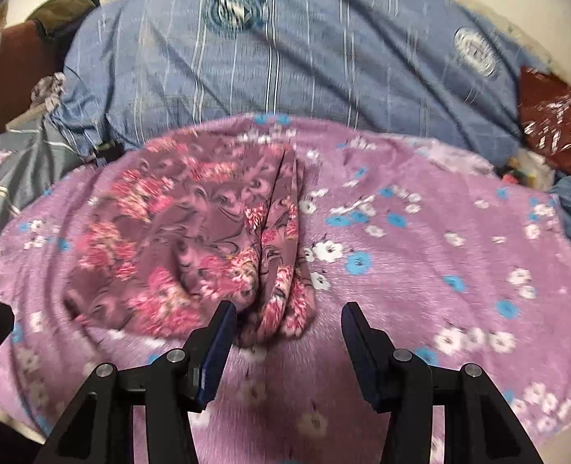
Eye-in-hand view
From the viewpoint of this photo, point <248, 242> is 19 centimetres away.
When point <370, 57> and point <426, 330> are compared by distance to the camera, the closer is point <426, 330>.
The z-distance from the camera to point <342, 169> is 36 centimetres.
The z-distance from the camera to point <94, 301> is 16 centimetres.
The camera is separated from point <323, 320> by 18 centimetres.
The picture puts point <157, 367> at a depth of 7 centimetres.
